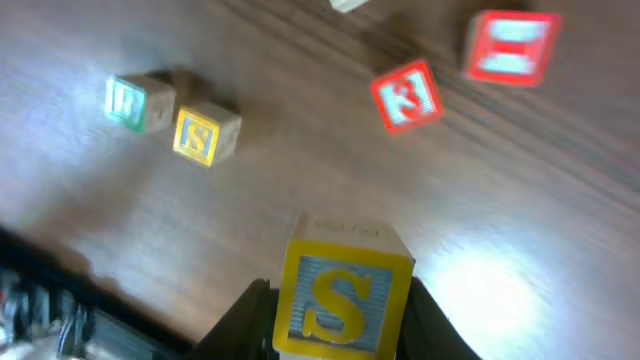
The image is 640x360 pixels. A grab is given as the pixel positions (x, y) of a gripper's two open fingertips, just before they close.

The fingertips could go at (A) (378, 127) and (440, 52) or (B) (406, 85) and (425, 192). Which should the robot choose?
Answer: A

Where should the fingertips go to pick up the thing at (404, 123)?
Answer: [[365, 109], [453, 73]]

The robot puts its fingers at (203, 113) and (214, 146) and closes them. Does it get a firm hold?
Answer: No

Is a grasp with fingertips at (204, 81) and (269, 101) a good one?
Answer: No

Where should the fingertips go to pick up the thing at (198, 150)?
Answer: [[207, 169], [222, 83]]

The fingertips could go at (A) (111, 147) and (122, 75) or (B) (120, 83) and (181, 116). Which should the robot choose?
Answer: B

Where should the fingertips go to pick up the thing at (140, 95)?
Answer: [[140, 138], [166, 58]]

